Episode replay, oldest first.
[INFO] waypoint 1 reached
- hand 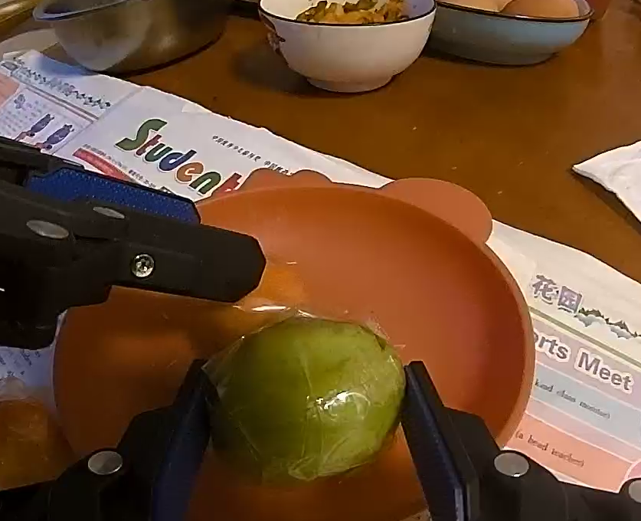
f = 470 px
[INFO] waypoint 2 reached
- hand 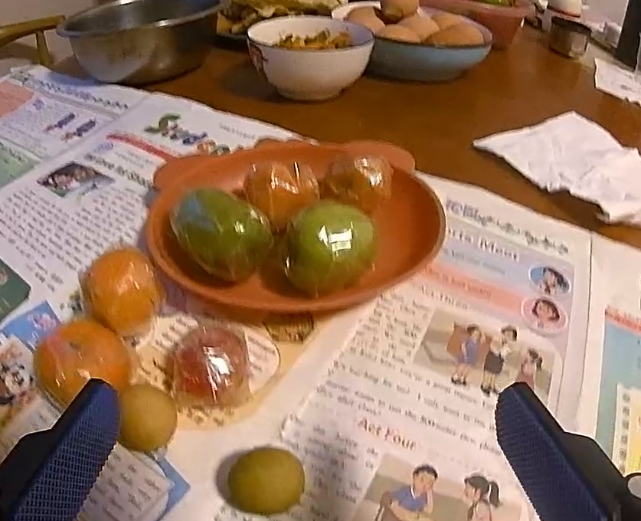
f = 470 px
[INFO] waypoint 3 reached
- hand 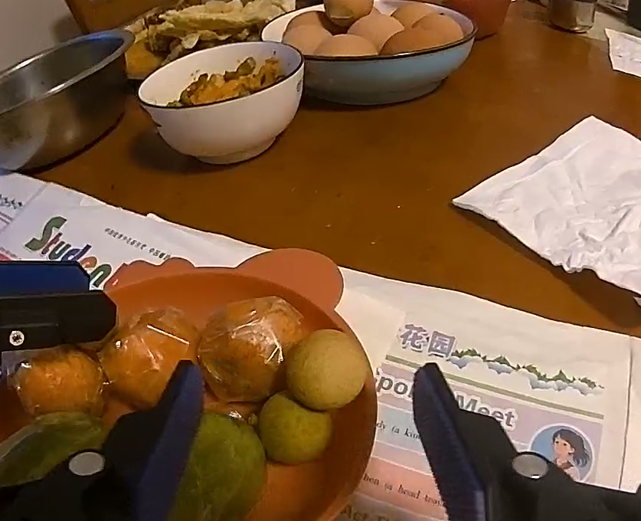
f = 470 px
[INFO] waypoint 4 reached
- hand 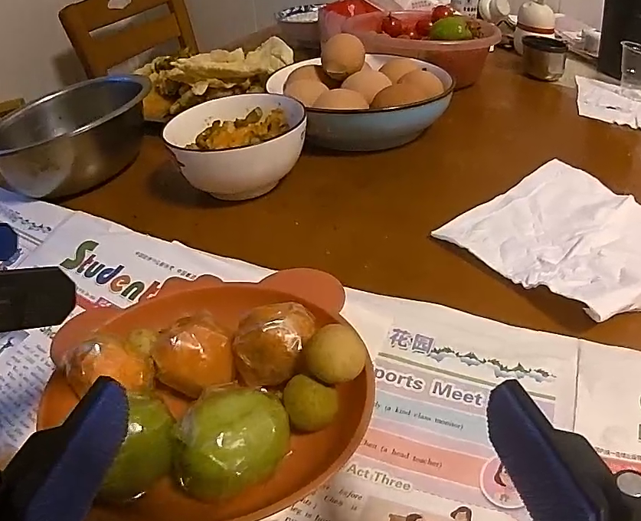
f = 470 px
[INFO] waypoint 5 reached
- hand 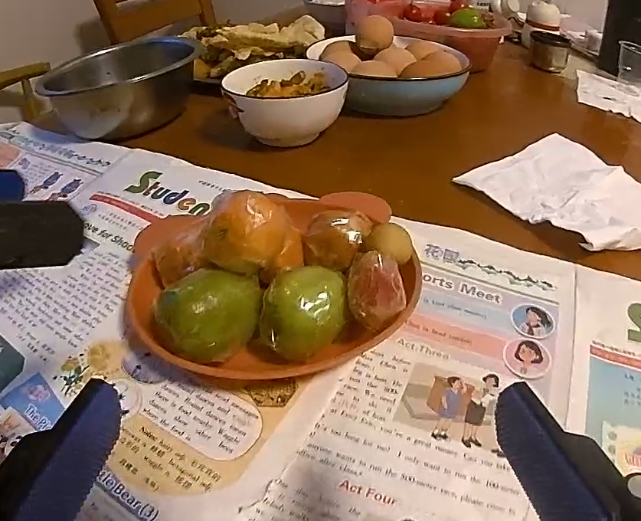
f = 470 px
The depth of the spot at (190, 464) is 191 mm.
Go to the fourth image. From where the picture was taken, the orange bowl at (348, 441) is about 174 mm away.
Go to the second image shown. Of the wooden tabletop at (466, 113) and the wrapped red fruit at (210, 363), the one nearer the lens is the wrapped red fruit.
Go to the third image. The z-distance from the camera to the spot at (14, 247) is 263 mm.
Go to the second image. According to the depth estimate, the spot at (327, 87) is 388 mm from the camera.
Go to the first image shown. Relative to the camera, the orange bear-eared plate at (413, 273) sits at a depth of 176 mm.
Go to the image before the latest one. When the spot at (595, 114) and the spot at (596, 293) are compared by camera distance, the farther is the spot at (595, 114).
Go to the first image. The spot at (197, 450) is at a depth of 96 mm.
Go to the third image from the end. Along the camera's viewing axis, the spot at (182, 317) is 173 mm out.
